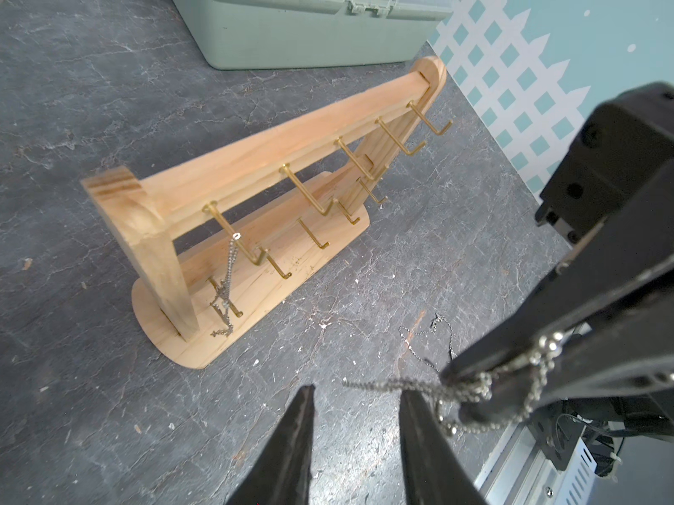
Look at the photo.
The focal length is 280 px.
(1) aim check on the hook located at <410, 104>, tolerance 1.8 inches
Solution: No.
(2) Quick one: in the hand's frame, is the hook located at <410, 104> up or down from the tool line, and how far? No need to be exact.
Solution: Up 8 centimeters.
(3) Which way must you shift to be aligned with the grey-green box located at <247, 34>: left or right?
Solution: Left.
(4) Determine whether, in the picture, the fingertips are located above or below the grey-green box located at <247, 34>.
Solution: Below.
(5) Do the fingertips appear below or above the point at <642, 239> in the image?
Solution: Below.
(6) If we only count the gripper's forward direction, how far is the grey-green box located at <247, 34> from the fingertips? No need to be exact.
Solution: ~34 centimeters.
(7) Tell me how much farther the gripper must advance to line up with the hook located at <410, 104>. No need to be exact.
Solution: ~17 centimeters.
